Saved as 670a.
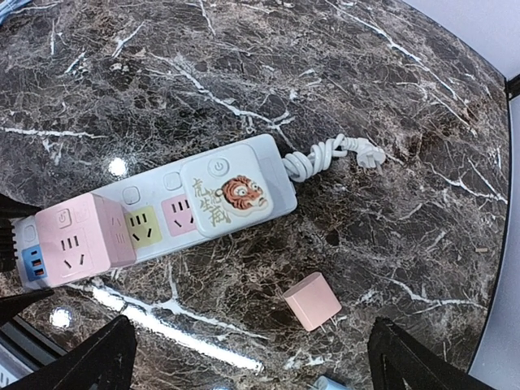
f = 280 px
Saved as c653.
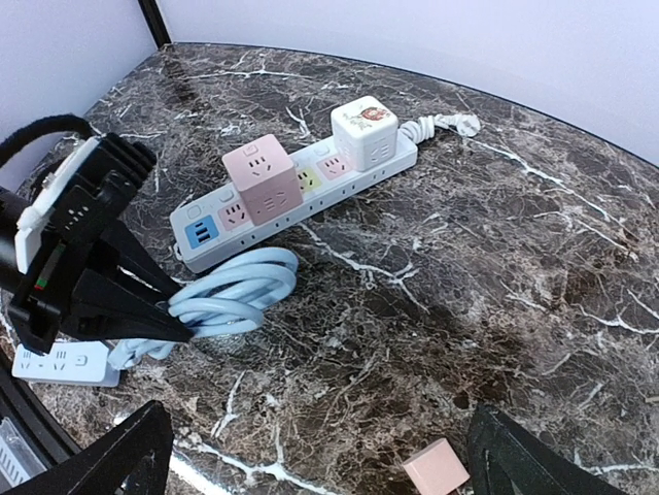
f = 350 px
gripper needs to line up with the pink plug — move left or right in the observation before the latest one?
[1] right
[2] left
[2] left

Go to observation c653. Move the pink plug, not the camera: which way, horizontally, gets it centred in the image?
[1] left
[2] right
[1] left

